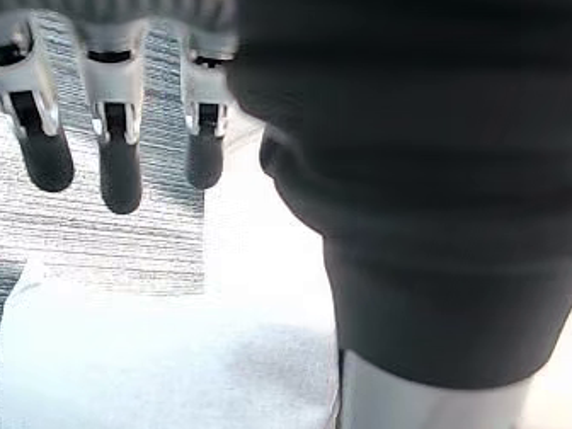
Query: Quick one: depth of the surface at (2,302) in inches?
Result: 20.2 inches
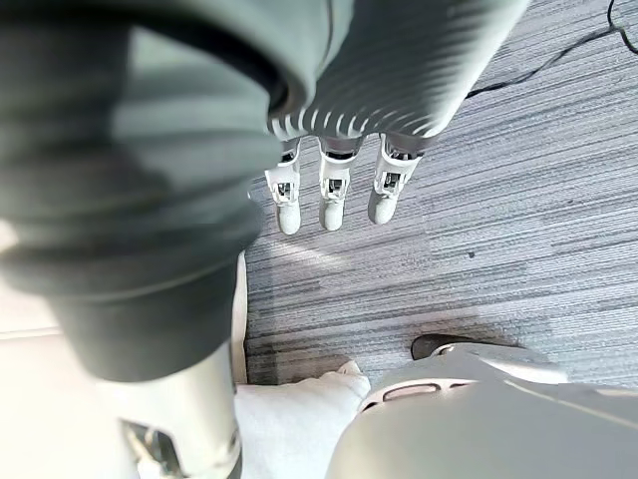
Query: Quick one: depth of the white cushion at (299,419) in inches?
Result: 15.3 inches
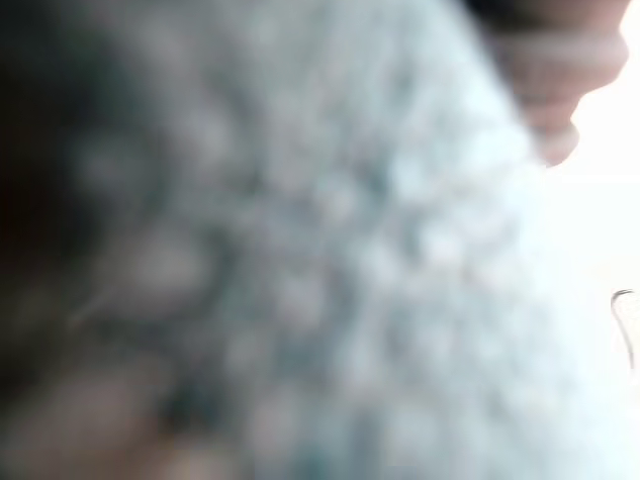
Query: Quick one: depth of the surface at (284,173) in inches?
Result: 1.8 inches
